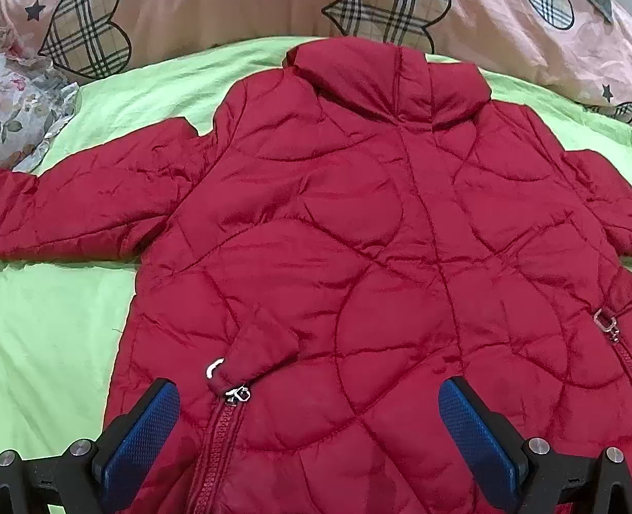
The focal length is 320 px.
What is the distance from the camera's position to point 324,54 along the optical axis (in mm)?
313

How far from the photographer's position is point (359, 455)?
0.566ft

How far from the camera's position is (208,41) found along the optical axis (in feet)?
1.236

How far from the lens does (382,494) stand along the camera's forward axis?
0.157m

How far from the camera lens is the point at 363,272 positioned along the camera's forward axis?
0.251 meters

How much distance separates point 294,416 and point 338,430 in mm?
31

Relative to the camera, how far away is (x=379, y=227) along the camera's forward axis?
0.891 ft

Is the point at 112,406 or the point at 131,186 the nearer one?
the point at 112,406

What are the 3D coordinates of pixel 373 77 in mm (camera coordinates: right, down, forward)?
(65, -203, 312)

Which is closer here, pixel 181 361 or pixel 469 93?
pixel 181 361

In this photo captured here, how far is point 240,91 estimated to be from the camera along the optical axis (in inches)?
12.31

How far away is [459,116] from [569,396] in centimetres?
34.9

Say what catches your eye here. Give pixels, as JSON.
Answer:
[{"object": "lime-green sheet", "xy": [23, 349]}]

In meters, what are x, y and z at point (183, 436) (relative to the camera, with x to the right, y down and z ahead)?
(-0.089, 0.117, 0.172)

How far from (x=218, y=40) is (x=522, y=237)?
48.0cm

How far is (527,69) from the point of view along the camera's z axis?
0.374 meters

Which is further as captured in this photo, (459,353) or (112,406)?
(459,353)

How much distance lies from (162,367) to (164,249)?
105 mm
